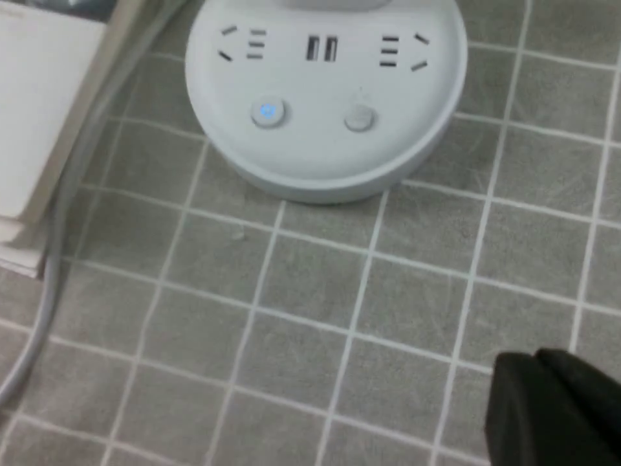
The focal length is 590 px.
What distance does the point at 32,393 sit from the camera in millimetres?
280

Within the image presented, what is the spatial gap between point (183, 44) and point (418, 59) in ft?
0.422

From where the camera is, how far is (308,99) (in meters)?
0.272

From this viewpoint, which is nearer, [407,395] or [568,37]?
[407,395]

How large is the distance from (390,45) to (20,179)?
180mm

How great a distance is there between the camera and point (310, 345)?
27.4 cm

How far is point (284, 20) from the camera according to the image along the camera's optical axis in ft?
0.931

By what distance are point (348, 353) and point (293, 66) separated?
136 mm

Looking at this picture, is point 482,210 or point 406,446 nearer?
point 406,446

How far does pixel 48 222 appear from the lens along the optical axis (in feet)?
0.953

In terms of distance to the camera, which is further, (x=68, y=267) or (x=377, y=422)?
(x=68, y=267)

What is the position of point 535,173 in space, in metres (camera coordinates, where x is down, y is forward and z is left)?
(-0.028, 0.282, -0.108)

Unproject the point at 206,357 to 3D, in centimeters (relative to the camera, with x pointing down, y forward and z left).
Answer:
(5.9, 27.7, 4.9)

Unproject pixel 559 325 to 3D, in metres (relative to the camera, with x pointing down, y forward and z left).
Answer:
(0.042, 0.264, -0.112)

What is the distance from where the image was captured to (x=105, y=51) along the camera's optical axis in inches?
11.40

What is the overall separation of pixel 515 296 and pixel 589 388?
7.16 inches

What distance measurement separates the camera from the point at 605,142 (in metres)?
0.282

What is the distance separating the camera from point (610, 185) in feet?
0.908

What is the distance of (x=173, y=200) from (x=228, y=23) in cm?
9.0

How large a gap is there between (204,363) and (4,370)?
98 millimetres

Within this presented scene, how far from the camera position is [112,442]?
272mm
